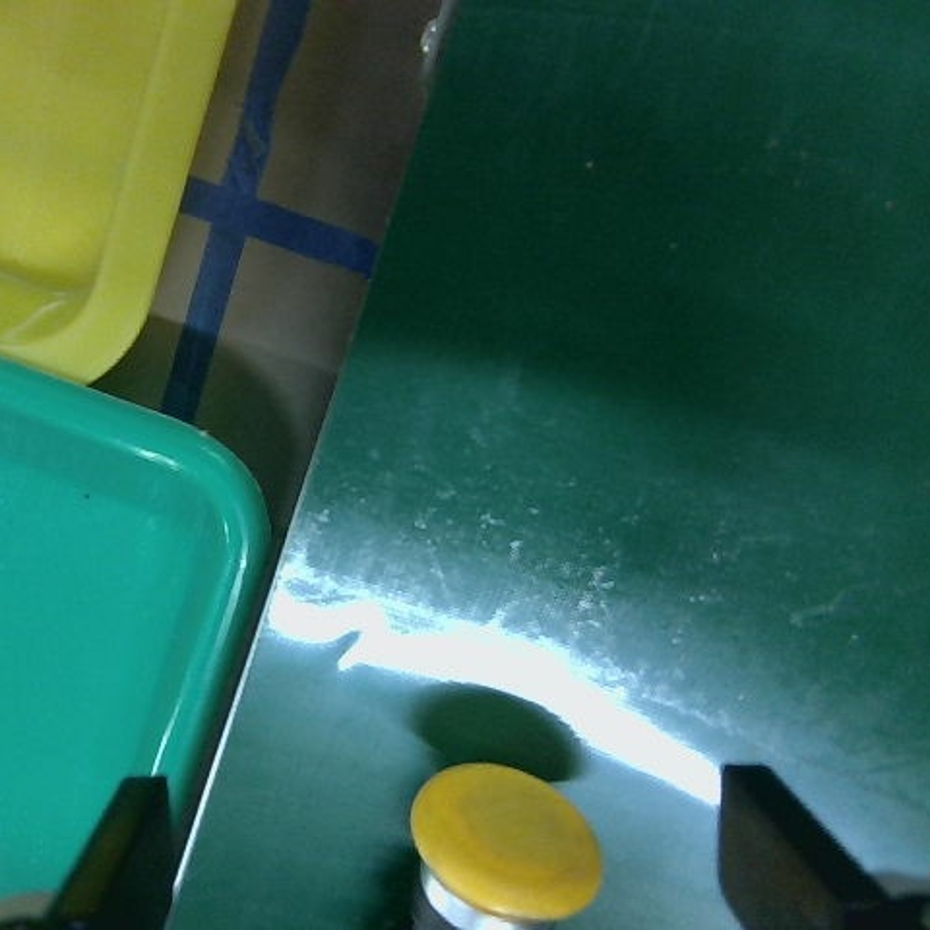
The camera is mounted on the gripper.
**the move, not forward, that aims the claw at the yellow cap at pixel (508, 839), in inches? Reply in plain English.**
To face the yellow cap at pixel (508, 839) head-on, the hand should translate 0.6 inches right and 0.7 inches down.

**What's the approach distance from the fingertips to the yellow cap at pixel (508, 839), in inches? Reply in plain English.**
Along where the gripper points, the separation between its tips and the yellow cap at pixel (508, 839) is 0.5 inches.

